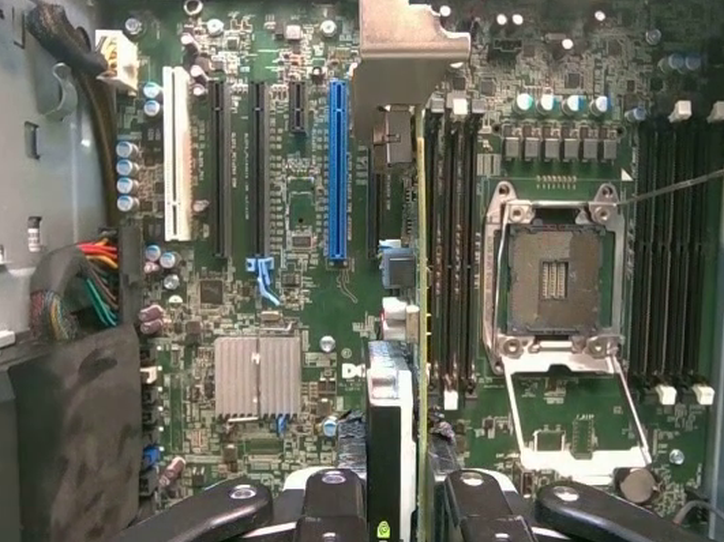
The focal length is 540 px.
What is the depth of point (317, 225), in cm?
28.4
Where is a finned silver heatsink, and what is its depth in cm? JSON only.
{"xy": [257, 375], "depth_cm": 28.5}
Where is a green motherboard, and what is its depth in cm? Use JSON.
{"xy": [299, 294], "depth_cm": 28.6}
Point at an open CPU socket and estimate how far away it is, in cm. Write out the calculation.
Pixel: (554, 275)
Edge pixels: (484, 340), (620, 326)
Size in the image = √((620 − 484)² + (340 − 326)²) = 137 px
Actual size ≈ 7.5 cm
Distance = focal length × actual size / size in the image = 540 × 7.5 / 137 = 29.6 cm
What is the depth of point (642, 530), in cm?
8.8
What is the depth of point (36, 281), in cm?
21.6
